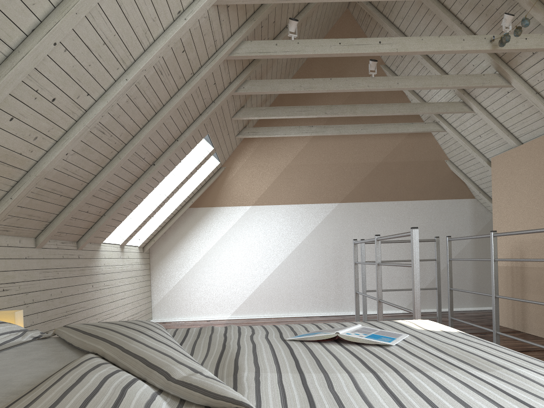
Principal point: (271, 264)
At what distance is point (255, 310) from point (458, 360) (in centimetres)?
442

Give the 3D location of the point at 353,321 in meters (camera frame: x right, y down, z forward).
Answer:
(0.85, 0.59, 4.89)

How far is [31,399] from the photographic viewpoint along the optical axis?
27.2 inches

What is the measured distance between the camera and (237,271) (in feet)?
17.6

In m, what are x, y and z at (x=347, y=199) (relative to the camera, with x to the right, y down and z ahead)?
(0.86, -0.75, 5.36)

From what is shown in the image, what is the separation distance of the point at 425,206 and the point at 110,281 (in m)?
3.55

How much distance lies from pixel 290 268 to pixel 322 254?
406 mm

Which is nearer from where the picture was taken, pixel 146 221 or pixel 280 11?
pixel 280 11

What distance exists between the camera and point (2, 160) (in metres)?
1.83

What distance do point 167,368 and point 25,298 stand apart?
199cm

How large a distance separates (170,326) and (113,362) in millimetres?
3949

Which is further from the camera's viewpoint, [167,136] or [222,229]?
[222,229]

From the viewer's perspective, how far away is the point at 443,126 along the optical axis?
4533 mm

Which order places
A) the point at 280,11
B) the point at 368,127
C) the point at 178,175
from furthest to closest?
the point at 368,127 > the point at 178,175 > the point at 280,11

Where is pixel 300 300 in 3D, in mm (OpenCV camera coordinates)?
(334, 412, 5388)

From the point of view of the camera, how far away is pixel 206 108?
325 centimetres

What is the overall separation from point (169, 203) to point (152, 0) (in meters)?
3.13

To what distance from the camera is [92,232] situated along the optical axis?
3245mm

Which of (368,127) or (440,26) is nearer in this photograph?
(440,26)

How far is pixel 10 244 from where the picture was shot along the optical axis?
93.6 inches

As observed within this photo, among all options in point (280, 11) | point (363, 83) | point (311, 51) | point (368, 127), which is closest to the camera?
point (311, 51)

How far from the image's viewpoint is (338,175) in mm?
5167

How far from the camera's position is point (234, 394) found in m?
0.68
